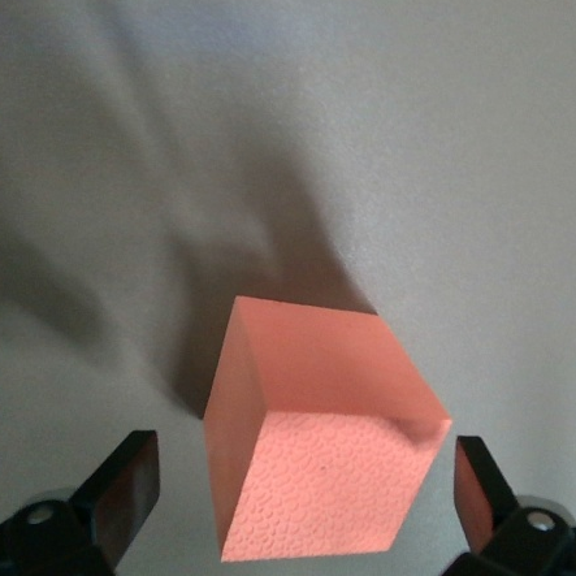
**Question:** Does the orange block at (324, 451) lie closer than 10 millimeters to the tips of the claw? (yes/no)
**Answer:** No.

